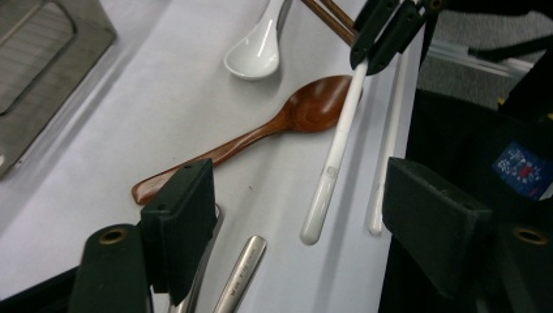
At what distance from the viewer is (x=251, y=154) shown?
0.209 meters

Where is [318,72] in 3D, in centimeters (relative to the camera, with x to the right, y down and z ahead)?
(3.7, -7.3, 24.4)

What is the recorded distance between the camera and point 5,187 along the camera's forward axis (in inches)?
7.49

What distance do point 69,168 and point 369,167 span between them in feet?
0.705

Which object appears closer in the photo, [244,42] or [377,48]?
[377,48]

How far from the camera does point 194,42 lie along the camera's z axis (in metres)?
0.250

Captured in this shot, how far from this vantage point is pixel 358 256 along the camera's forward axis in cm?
18.4

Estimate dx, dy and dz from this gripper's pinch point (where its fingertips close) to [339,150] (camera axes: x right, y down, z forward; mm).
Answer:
(20, -10, 21)

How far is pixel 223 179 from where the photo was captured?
0.657 feet

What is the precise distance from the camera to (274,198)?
0.644ft

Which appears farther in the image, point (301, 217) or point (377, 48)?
point (301, 217)

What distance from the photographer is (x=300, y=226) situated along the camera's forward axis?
0.622 feet

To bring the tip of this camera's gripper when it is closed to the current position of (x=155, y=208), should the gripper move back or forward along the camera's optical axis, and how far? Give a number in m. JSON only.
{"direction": "back", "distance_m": 0.045}

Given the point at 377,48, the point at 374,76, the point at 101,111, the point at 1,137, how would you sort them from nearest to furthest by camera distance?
the point at 377,48
the point at 1,137
the point at 101,111
the point at 374,76

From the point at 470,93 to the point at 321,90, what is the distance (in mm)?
1165

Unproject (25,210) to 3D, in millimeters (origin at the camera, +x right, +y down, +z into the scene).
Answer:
(-165, 35, 185)

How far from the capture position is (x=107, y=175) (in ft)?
0.647

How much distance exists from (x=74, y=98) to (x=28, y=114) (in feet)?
0.117

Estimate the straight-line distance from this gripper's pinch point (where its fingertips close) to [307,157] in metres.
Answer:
0.098

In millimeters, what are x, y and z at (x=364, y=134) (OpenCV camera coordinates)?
(69, -17, 221)

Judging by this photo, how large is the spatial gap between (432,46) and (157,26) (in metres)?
1.237

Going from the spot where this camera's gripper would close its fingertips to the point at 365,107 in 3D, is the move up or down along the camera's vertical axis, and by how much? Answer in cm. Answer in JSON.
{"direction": "up", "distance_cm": 4.8}

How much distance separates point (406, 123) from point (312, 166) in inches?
3.46

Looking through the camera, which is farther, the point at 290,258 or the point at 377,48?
the point at 290,258

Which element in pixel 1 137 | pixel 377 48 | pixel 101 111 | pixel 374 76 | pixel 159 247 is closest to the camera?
pixel 159 247

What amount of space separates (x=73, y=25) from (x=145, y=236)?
0.682 ft

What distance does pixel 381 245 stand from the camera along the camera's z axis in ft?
0.613
